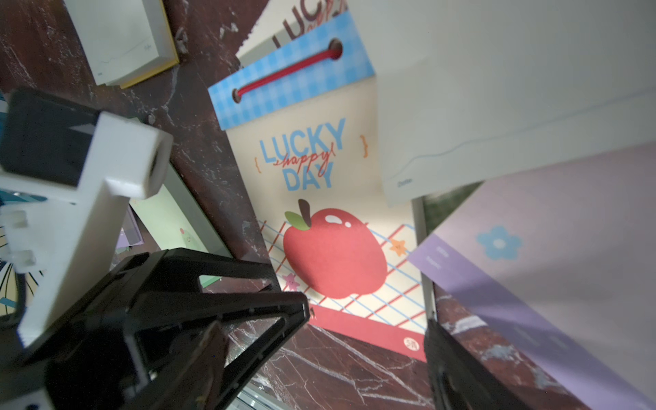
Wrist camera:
1. Check: the point at (491, 97) nearer than 10 cm to camera?
Yes.
2. Compute the norm of the vector from the point at (481, 100) to the point at (396, 313). I need it in centimetres.
Around 9.1 cm.
3. Compute the depth of the point at (545, 243) in camera coordinates. I need it in centimetres.
Around 7.3 cm.
4. Between the point at (481, 100) and the point at (396, 313), what's closest to the camera?
The point at (481, 100).
5. Answer this for the image: the point at (104, 255) closer to the camera than the point at (357, 43)?
No.
6. how far away is the point at (104, 255) from the point at (491, 97)
I need it in centimetres.
Around 17.7 cm.
